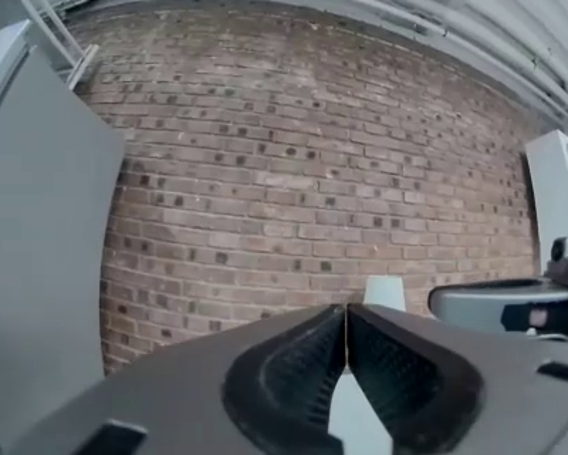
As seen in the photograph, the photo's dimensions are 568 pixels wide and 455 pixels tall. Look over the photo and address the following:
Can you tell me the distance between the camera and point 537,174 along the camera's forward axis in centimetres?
68.9

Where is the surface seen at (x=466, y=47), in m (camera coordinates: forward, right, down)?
(0.731, 1.096, -1.141)

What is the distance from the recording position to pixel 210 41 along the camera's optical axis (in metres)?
0.849

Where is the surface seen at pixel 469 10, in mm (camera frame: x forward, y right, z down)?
(539, 994, -1262)

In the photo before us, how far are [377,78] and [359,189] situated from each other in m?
0.617

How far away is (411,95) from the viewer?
830 millimetres

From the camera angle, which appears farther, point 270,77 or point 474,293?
point 270,77

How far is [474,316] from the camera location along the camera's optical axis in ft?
0.375

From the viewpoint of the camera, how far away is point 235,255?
2.519 ft

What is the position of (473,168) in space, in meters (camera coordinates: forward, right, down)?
(0.799, 0.973, -0.287)

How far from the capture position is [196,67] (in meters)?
0.834

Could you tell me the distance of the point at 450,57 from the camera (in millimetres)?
869

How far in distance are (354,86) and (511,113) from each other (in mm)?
1321

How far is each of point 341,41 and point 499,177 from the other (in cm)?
120.0

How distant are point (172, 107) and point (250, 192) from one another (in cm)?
51.9

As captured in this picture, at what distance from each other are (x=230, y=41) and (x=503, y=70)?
6.046ft

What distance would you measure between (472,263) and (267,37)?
1.522m

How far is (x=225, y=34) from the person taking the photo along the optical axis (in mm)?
853

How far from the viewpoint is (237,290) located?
75.8cm

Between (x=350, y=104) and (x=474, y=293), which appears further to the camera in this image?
(x=350, y=104)
